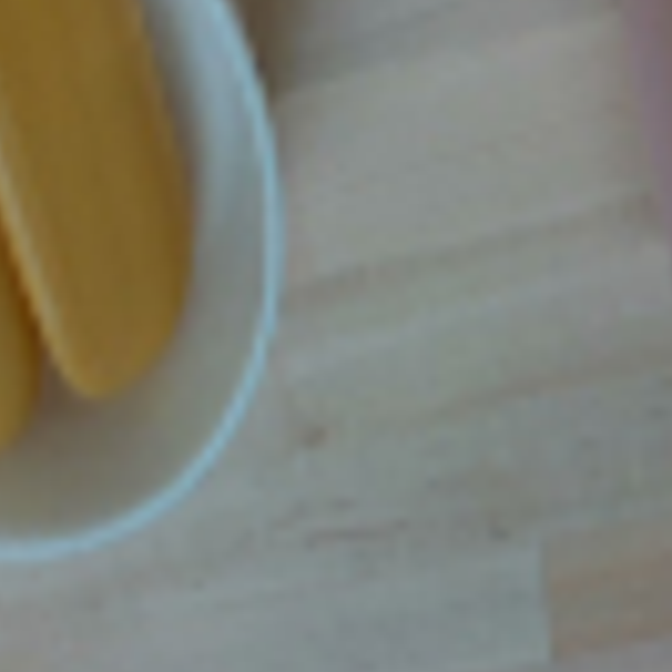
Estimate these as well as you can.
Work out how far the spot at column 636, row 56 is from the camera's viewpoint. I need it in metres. About 0.241 metres
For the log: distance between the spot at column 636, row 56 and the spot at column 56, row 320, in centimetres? About 11.8 centimetres
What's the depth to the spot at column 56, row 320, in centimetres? About 24.6 centimetres
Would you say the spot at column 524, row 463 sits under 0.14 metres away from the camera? No
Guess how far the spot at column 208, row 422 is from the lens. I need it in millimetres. About 253 millimetres
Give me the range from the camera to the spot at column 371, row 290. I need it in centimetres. About 30.1 centimetres
